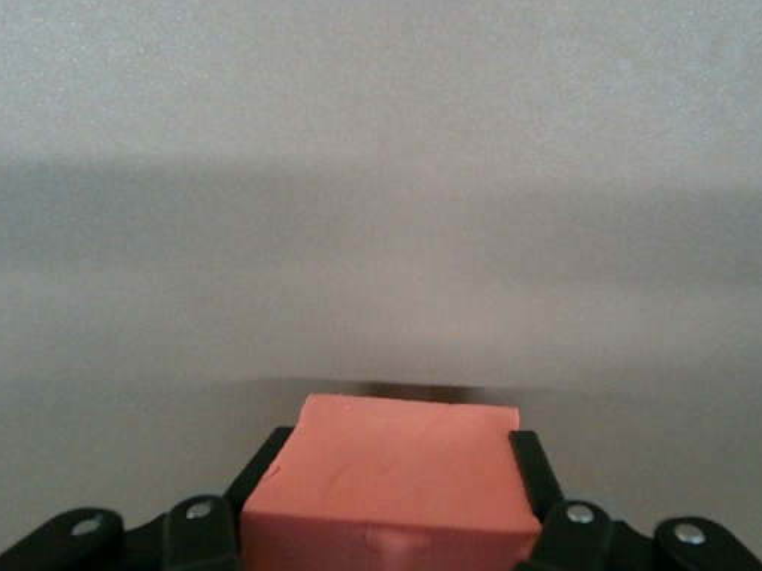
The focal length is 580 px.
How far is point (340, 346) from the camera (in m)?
0.18
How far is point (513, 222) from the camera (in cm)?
17.5
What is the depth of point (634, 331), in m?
0.18
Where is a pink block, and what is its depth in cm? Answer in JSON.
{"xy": [392, 503], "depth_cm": 11.8}
